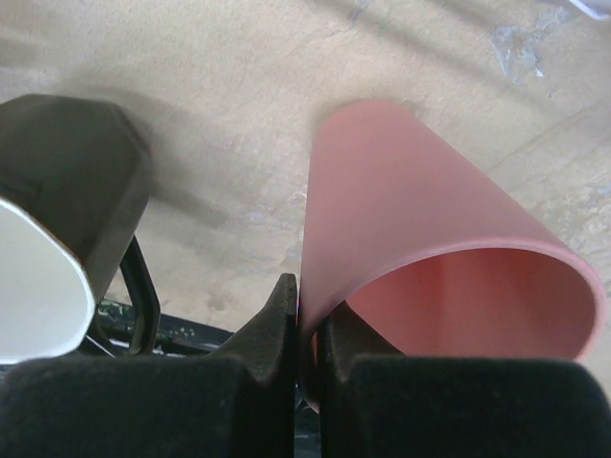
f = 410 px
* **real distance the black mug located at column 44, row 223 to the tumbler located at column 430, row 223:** 113 millimetres
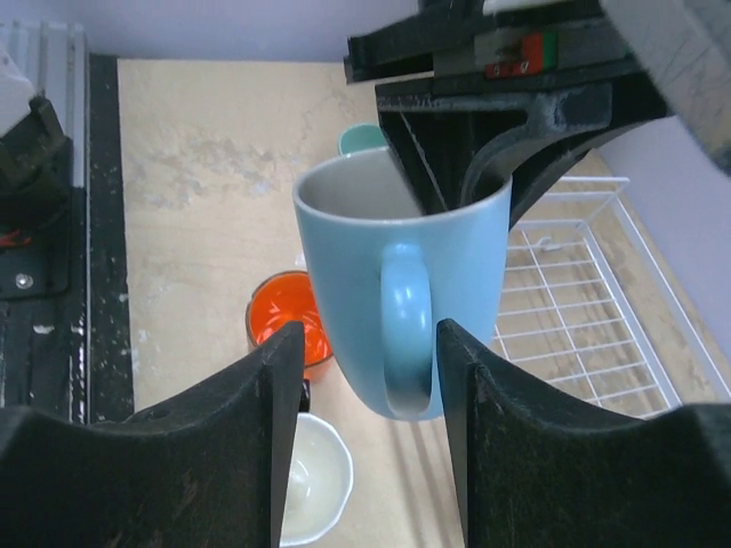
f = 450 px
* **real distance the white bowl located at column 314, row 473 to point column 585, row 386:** 328 millimetres
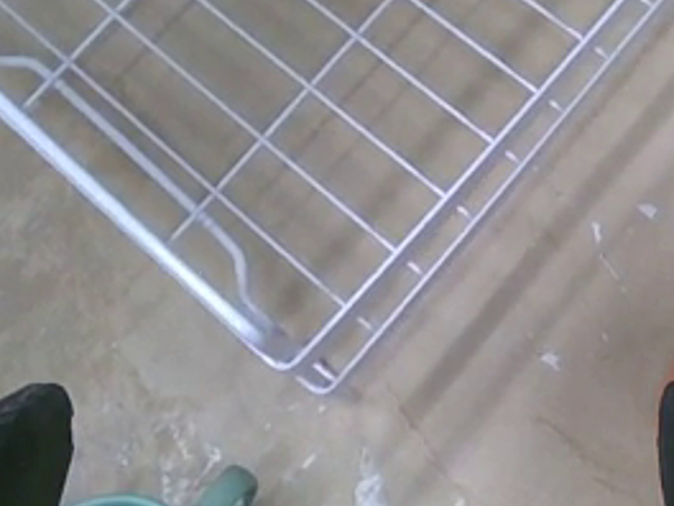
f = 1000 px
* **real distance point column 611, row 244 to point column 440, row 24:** 120 millimetres
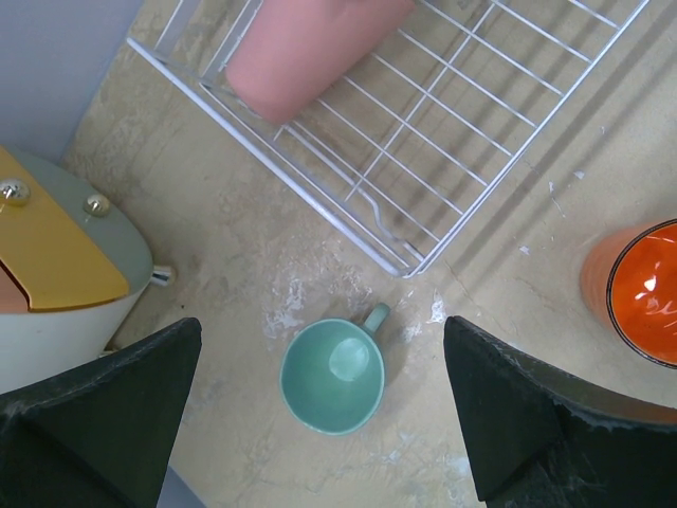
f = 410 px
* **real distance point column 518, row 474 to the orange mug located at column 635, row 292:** 286 millimetres
